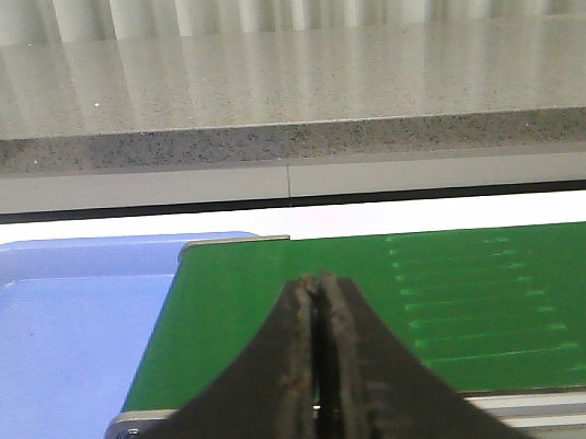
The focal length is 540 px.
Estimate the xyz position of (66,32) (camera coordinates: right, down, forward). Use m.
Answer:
(-0.406, -0.336, 0.972)

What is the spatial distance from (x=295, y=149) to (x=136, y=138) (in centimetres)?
15.8

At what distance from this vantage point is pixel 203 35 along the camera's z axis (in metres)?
0.98

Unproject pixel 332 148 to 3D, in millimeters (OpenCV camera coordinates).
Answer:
(40, -73, 543)

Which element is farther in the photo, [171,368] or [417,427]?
[171,368]

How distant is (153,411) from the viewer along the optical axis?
0.26 meters

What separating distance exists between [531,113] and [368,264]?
285 mm

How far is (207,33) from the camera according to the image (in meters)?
0.98

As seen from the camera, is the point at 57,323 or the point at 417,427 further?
the point at 57,323

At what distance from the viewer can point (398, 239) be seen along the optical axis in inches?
14.57

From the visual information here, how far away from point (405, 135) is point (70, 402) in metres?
0.37

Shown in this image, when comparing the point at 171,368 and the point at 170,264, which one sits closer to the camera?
the point at 171,368

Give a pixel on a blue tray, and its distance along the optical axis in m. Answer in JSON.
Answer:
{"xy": [41, 335], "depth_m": 0.416}

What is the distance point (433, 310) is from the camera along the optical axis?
0.30 m

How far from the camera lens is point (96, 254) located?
470mm

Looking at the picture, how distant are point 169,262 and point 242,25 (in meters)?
0.64

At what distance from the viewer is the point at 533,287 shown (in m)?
0.31

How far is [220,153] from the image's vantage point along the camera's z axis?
54.9 cm
